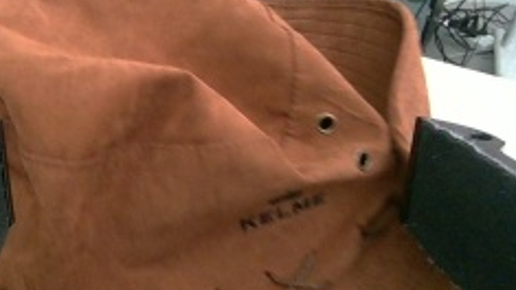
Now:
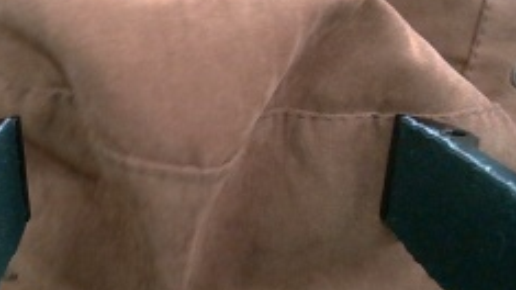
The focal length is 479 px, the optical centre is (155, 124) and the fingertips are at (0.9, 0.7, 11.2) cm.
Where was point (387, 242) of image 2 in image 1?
[221, 234]
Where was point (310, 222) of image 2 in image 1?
[163, 216]
